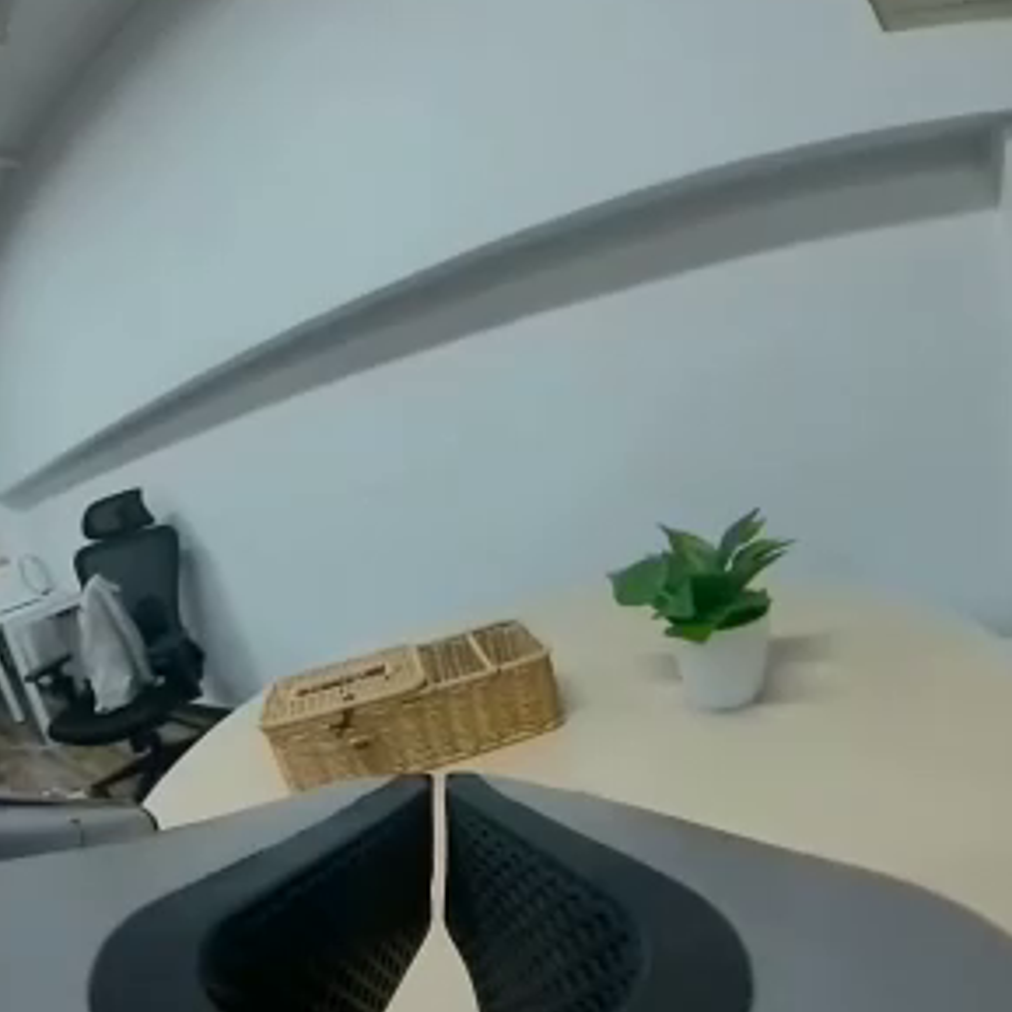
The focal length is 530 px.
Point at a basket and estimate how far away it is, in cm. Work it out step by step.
Position in the image: (414, 705)
Edge pixels: (270, 744), (556, 674)
Size in the image = √((556 − 270)² + (744 − 674)²) = 294 px
Physical size ≈ 30.3 cm
Distance = focal length × physical size ÷ size in the image = 530 × 30.3 ÷ 294 = 54.6 cm
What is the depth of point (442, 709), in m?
0.52
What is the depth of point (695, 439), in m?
1.17
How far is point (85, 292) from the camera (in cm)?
199.1
